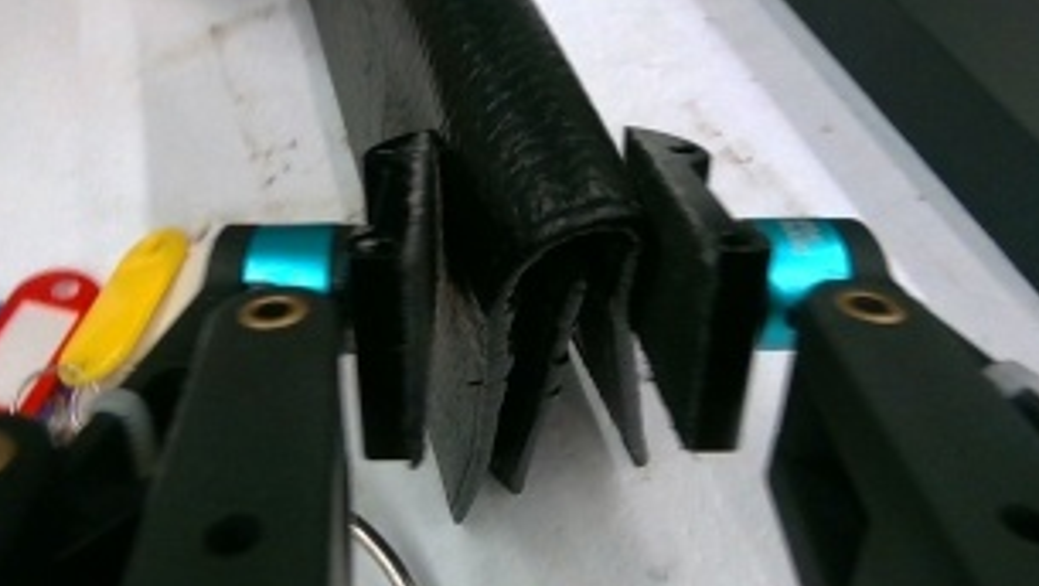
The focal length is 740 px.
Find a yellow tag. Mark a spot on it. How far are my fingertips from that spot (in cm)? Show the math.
Where the fingertips would meet: at (528, 277), depth ≈ 11.2 cm
Yellow tag: at (117, 321), depth ≈ 17.6 cm
Ahead = object depth - fingertip depth = 17.6 - 11.2 = 6.4 cm
Right of the fingertips ≈ -9.3 cm
Down from the fingertips ≈ 1.4 cm
Distance = sqrt(ahead^2 + right^2 + down^2) = sqrt(6.4^2 + (-9.3)^2 + 1.4^2) = 11.4 cm
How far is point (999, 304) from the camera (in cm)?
16.7
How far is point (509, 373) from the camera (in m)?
0.11
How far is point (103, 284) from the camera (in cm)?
19.4
